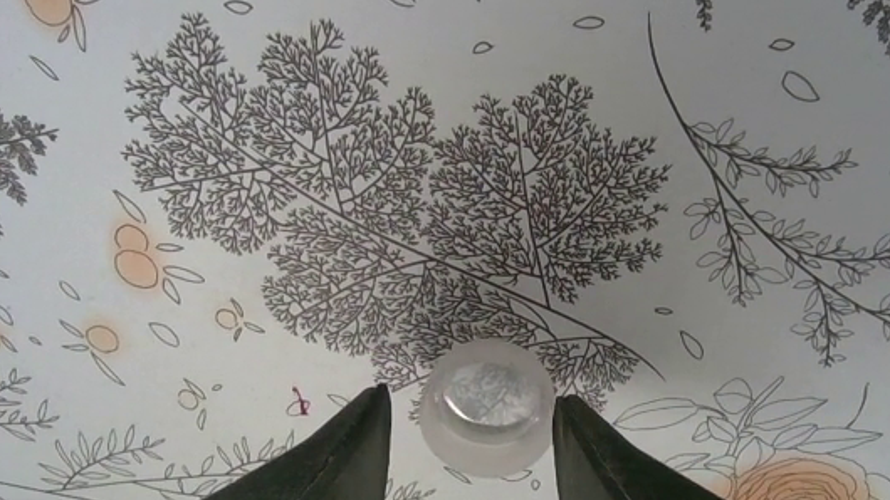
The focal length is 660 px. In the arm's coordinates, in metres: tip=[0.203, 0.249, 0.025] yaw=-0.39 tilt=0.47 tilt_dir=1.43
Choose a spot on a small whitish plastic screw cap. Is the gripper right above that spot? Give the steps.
Small whitish plastic screw cap: pixel (487, 393)
Going straight down, the gripper lands at: (478, 375)
Gap right in the image: about 0.003 m
Gap up in the image: about -0.004 m
Image right, in the arm's axes = (cos(yaw), sin(yaw)) = (cos(-0.39), sin(-0.39)) = (0.925, -0.380)
Image up, in the arm's axes = (-sin(yaw), cos(yaw)) = (0.380, 0.925)
Move = gap right * image right + gap up * image up = 0.003 * (0.925, -0.380) + (-0.004) * (0.380, 0.925) = (0.001, -0.005) m
Goal = tip + move = (0.203, 0.249) + (0.001, -0.005) = (0.204, 0.244) m
Length of the move = sqrt(0.001^2 + (-0.005)^2) = 0.005 m
Lined up (within 0.02 m)? 0.005 < 0.02, so yes
